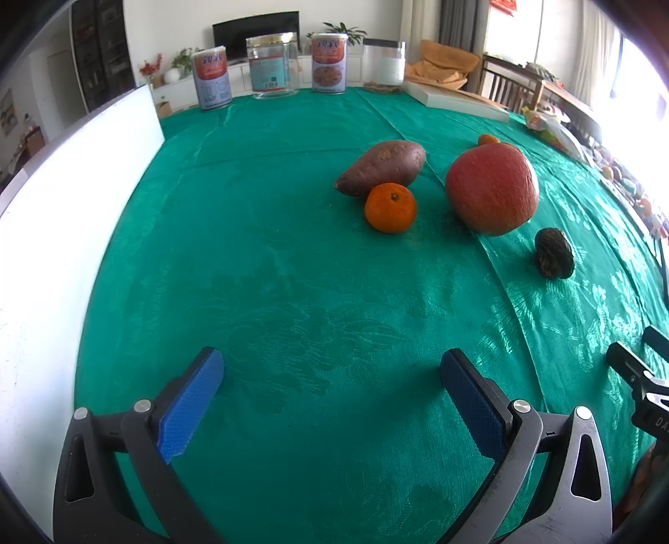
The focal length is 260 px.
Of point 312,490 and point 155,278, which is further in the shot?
point 155,278

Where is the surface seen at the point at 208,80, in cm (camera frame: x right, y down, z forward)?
(-21.2, -33.7, 30.8)

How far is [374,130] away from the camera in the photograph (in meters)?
0.268

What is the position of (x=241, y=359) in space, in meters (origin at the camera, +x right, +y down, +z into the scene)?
(-0.043, 0.039, 0.113)

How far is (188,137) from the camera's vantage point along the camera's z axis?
27.8cm

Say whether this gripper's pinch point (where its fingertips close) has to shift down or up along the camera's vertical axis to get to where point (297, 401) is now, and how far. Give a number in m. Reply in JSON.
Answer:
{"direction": "down", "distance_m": 0.019}

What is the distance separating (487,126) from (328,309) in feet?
1.458

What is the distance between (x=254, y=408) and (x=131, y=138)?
29.5cm

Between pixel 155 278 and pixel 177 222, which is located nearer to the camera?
pixel 155 278

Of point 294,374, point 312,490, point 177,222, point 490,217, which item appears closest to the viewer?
point 312,490

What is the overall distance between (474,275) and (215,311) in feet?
0.501

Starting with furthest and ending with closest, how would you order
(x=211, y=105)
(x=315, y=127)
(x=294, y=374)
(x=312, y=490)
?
(x=211, y=105), (x=315, y=127), (x=294, y=374), (x=312, y=490)

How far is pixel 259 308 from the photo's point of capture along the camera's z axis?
0.130 metres

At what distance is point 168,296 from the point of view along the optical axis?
0.433ft

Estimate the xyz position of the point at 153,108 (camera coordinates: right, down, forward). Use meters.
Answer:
(-0.243, -0.230, 0.230)

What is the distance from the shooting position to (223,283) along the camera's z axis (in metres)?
0.138

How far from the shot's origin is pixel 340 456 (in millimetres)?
88

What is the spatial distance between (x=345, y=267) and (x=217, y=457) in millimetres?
119

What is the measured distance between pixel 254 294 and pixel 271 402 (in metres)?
0.058

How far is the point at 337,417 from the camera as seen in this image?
0.098 m

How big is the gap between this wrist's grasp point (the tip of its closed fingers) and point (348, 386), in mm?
29

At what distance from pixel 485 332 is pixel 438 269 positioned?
47mm

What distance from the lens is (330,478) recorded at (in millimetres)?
82

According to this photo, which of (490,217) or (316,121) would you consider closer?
(490,217)

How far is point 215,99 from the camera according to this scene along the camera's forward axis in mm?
344

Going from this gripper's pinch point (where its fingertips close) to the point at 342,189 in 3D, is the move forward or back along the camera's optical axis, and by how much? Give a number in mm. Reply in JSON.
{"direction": "forward", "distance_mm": 28}

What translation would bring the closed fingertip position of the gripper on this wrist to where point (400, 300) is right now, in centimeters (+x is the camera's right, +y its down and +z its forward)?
(3.6, -2.3, 0.2)
